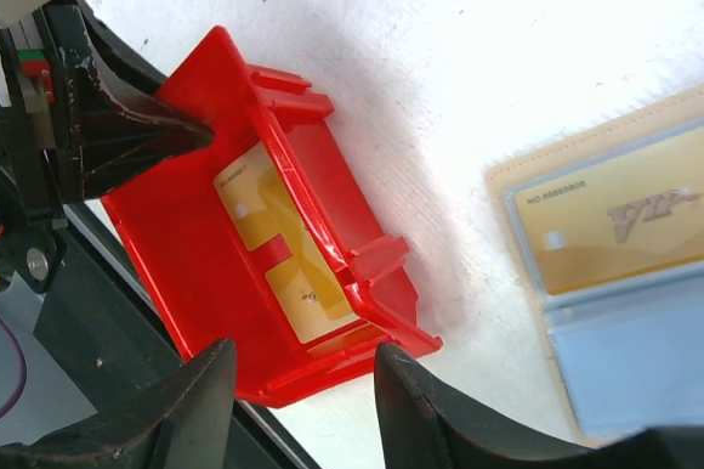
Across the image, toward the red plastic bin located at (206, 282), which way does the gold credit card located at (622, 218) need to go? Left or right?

Left

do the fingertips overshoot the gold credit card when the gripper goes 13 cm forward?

Yes

